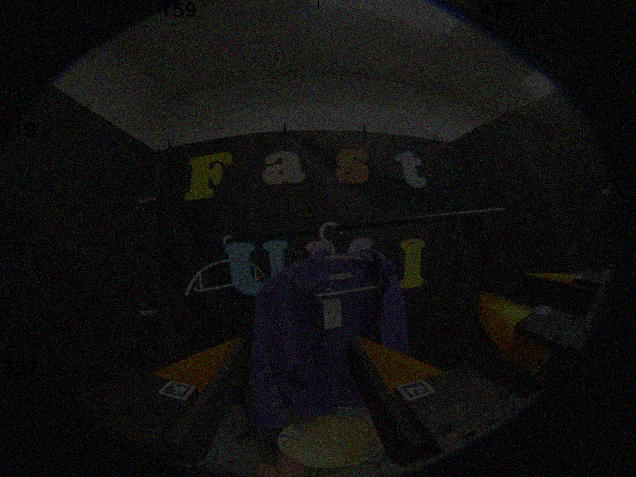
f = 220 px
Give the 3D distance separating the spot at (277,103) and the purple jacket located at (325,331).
I get 1812 mm.
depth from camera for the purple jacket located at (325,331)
The depth is 517 mm.
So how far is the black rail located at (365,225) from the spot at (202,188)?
Just about 986 mm.
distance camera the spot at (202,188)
1047 mm or so.
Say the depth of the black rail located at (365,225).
Maybe 499 mm.
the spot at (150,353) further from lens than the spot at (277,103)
no
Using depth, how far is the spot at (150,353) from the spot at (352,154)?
Straight line: 1814 mm.
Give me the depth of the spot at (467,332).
Its depth is about 947 mm.
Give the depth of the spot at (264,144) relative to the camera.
1117 mm or so.
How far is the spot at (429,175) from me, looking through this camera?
1169 mm or so.
